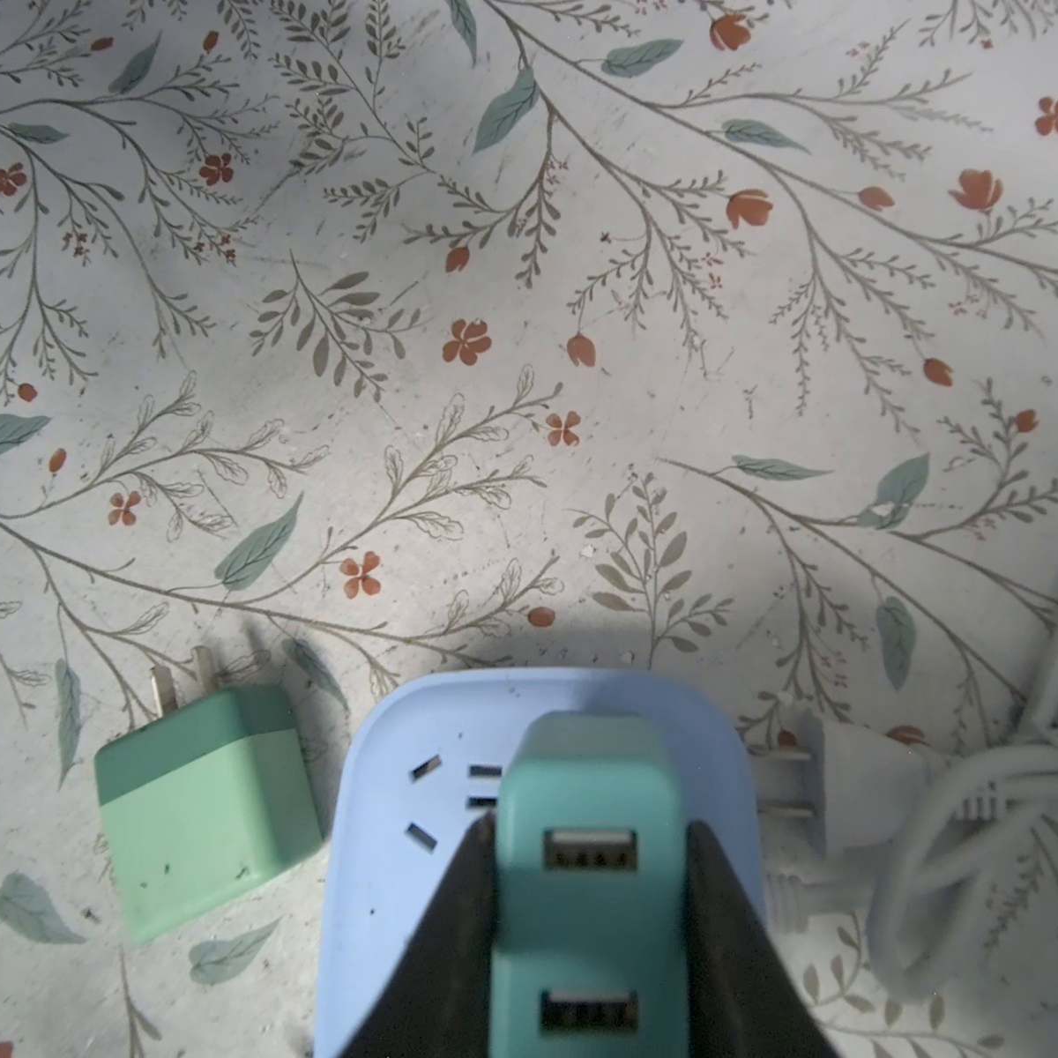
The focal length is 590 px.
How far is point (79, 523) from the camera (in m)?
0.20
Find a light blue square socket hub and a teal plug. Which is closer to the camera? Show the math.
Light blue square socket hub: at (400, 871), depth ≈ 13.3 cm
Teal plug: at (583, 825), depth ≈ 7.9 cm
Comparison: 7.9 < 13.3
Answer: teal plug
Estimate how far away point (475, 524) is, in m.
0.18
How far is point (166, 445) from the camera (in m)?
0.20
